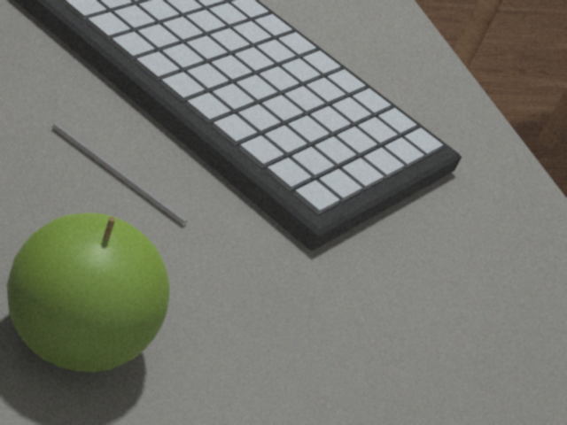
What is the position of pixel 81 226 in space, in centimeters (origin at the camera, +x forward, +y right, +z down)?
(47.7, -7.7, 0.5)

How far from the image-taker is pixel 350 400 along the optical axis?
0.535 metres

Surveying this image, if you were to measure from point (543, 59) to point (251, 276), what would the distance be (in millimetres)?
1750

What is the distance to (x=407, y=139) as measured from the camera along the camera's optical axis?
672mm

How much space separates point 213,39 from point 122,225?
8.87 inches

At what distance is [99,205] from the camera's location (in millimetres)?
577

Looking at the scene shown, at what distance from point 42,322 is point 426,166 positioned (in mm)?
267

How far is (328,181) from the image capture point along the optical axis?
619 millimetres

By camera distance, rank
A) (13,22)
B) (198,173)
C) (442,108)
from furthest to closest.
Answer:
1. (442,108)
2. (13,22)
3. (198,173)

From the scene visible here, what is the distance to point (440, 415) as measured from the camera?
546 millimetres

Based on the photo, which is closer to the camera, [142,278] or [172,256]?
[142,278]

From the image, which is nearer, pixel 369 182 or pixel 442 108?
pixel 369 182

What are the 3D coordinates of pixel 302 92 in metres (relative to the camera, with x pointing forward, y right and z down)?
(0.673, 0.010, -0.065)

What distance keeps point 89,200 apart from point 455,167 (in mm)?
216

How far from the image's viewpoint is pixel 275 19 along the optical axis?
72.1 cm

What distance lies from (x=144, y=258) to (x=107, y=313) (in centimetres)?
2.7

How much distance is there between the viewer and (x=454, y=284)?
618 mm

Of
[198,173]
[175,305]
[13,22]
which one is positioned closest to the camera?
[175,305]

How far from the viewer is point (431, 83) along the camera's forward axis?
0.759 metres

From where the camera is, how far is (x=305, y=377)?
0.536 meters

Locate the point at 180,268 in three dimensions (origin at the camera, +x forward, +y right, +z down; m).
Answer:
(0.562, -0.046, 0.025)

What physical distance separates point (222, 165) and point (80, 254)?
16.4cm
